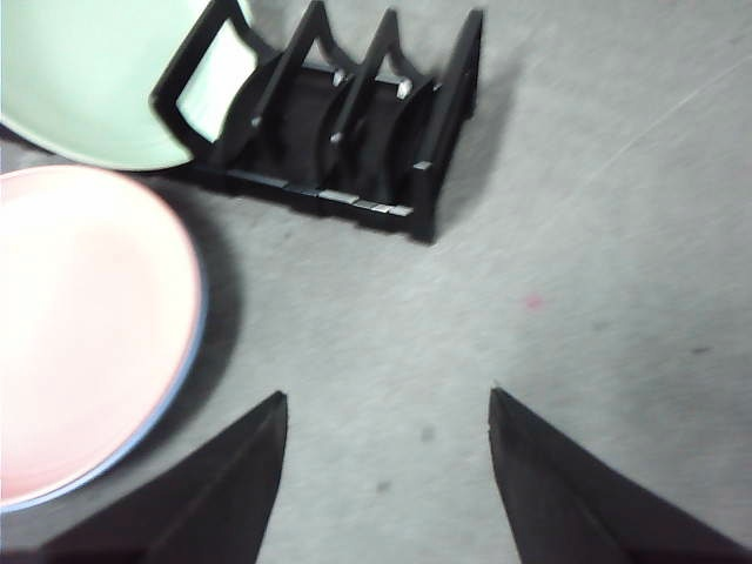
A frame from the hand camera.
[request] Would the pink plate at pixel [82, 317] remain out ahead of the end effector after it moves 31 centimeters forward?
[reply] No.
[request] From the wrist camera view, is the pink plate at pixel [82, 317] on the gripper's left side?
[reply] Yes.
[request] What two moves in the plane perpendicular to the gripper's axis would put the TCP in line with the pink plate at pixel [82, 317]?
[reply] 18.5 centimeters to the left, then 6.7 centimeters down.
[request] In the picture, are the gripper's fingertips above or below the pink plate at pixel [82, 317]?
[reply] Below.
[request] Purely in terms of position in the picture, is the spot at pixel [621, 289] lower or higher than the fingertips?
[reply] Higher.
